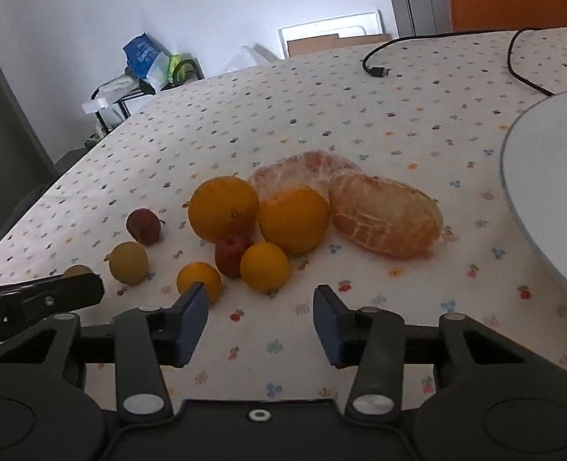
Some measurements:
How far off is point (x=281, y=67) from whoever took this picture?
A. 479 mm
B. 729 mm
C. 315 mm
A
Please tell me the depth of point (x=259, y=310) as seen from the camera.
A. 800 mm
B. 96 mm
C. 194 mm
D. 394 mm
C
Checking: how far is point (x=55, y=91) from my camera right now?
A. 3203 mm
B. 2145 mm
B
